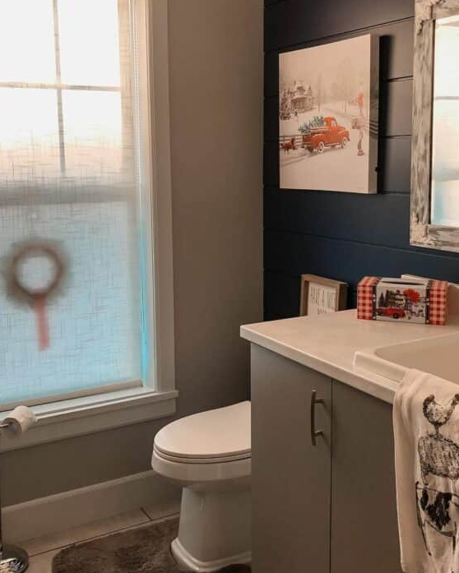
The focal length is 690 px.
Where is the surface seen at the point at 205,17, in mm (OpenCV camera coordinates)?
(-96, -1060, 2680)

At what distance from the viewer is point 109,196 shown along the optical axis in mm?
2666

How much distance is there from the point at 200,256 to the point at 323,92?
818 mm

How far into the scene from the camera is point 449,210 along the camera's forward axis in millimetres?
2036

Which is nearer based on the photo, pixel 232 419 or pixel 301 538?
pixel 301 538

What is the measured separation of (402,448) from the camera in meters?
1.42

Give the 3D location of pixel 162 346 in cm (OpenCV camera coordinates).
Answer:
(-27, 24, 278)

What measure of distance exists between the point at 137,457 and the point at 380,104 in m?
1.65

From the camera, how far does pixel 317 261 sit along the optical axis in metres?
2.65

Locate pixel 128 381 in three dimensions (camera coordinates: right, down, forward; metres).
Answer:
(-0.41, 0.38, 2.81)

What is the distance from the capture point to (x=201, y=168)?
2.77 meters

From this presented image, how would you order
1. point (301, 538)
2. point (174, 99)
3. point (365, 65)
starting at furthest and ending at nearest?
point (174, 99) → point (365, 65) → point (301, 538)

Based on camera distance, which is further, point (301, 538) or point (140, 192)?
point (140, 192)

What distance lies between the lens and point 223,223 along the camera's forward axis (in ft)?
9.38

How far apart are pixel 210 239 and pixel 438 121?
111 centimetres

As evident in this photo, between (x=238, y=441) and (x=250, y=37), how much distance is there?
1611 millimetres

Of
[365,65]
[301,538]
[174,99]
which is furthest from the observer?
[174,99]

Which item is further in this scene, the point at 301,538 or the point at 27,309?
the point at 27,309

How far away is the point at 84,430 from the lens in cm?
266

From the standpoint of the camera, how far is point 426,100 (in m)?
2.06

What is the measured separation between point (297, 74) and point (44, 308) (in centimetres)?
130

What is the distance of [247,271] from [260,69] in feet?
2.79

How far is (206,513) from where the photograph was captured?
2.37 meters
